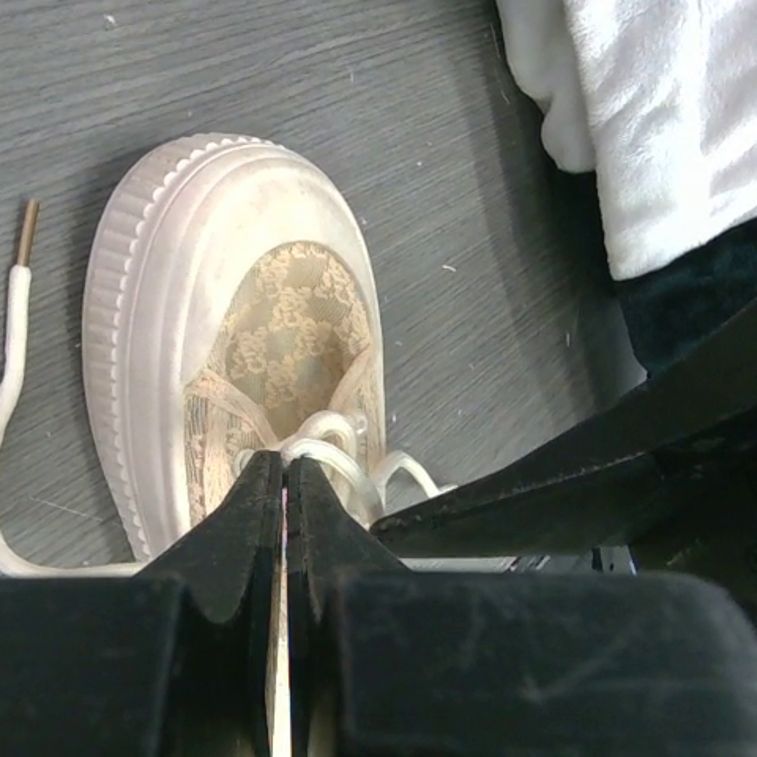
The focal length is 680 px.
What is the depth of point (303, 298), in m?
0.206
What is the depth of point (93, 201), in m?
0.202
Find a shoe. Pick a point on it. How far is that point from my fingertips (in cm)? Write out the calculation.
Where the fingertips would meet: at (280, 464), depth ≈ 14.9 cm
Shoe: at (234, 354), depth ≈ 19.8 cm
Ahead = object depth − fingertip depth = 19.8 − 14.9 = 4.9 cm
Right of the fingertips ≈ -1.4 cm
Down from the fingertips ≈ -2.6 cm
Straight-line distance = √(ahead² + right² + down²) = √(4.9² + (-1.4)² + (-2.6)²) = 5.7 cm
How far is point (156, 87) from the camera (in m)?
0.213
